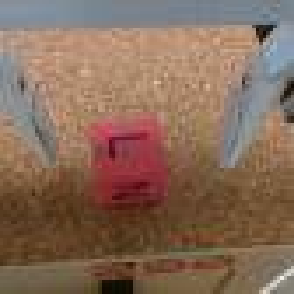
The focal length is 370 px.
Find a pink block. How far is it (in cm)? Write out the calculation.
Pixel: (131, 162)
Edge pixels: (126, 121), (134, 202)
Span in pixels = √((134 - 126)² + (202 - 121)²) = 81 px
Real span ≈ 4.2 cm
Depth = focal length · real span / span in pixels = 370 · 4.2 / 81 = 19.2 cm
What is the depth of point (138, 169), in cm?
17.5
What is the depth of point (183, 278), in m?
0.237
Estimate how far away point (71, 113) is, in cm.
23.4
